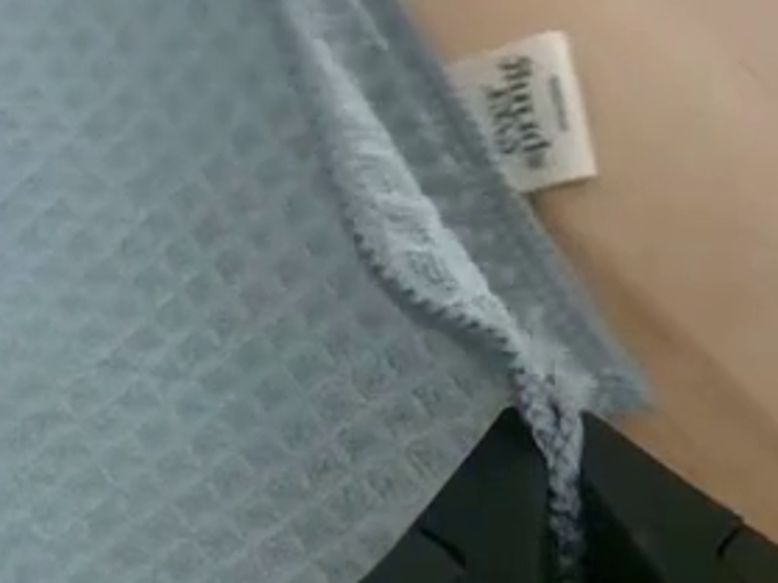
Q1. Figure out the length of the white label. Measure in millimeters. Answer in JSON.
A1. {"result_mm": 25}

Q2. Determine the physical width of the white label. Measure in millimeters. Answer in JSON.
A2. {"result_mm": 18}

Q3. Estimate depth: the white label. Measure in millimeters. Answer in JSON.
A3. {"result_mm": 152}

